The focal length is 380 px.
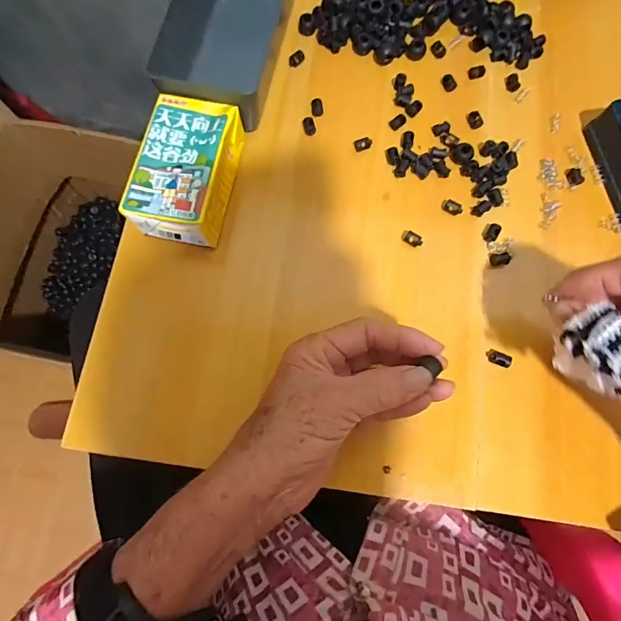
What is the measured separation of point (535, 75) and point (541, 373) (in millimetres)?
281

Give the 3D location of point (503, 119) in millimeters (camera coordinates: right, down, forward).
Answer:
(174, -172, 345)

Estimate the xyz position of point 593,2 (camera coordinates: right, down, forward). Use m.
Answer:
(0.288, -0.313, 0.388)

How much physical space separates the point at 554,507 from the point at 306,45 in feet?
1.445

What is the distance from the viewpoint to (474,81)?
0.355m

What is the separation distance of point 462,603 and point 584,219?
0.308 metres

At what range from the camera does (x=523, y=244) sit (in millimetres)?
315

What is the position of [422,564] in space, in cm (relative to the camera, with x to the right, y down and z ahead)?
(7.8, 17.6, 26.5)

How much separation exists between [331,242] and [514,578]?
0.946 feet

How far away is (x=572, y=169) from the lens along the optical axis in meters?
0.329

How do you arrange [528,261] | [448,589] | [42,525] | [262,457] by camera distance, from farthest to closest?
1. [42,525]
2. [528,261]
3. [448,589]
4. [262,457]

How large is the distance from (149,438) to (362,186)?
0.261 m

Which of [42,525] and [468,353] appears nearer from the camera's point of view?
[468,353]

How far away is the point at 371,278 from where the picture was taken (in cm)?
30.8

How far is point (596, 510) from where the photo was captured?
26.8cm

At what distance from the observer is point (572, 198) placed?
32.6 cm

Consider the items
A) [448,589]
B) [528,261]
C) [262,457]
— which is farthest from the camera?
[528,261]

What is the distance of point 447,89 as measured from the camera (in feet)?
1.155

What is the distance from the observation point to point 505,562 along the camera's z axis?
0.301m

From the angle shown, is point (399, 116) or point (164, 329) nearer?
point (164, 329)

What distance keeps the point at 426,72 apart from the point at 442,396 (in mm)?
300

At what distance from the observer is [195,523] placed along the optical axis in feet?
0.625

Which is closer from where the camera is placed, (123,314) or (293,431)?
(293,431)
